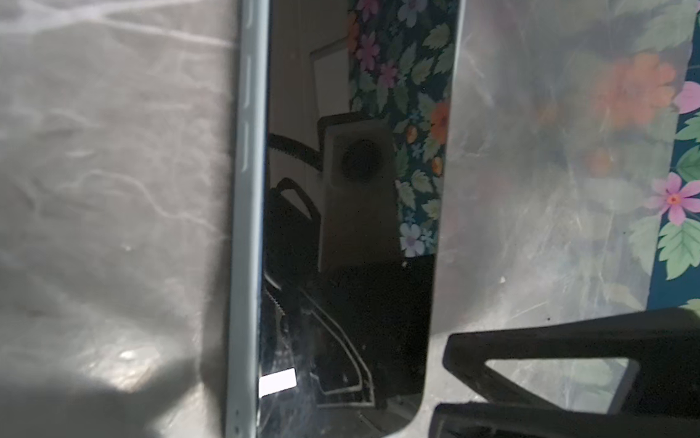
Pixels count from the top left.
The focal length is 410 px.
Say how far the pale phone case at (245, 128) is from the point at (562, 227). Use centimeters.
26.6
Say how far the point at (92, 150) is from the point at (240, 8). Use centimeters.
4.8
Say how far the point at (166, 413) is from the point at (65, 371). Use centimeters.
2.7
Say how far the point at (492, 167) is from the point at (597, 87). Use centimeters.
15.7
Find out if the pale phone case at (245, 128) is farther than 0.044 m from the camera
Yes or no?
yes
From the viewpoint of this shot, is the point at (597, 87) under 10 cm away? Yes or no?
no
